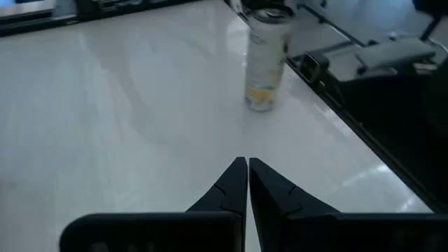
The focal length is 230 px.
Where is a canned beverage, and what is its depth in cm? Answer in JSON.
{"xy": [269, 18], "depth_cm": 28.8}
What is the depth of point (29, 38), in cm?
54.6
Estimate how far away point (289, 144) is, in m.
0.348
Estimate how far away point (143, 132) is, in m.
0.367
